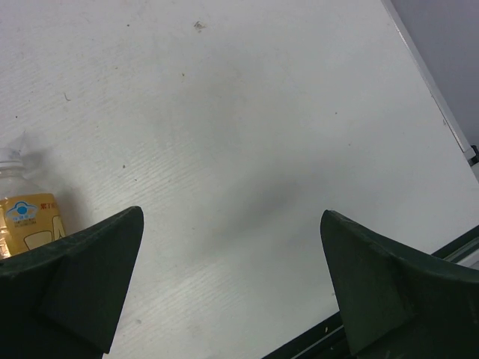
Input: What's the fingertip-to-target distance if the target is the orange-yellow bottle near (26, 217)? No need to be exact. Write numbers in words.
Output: seventeen centimetres
